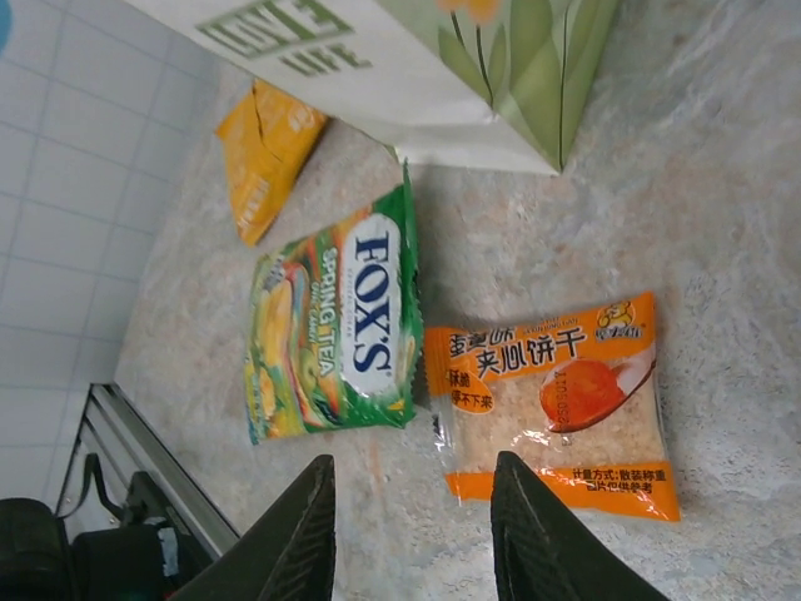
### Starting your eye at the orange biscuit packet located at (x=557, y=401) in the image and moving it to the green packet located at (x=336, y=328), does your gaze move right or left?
left

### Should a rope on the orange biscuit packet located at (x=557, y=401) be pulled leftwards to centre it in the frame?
yes

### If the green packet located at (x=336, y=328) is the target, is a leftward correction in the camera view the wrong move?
no

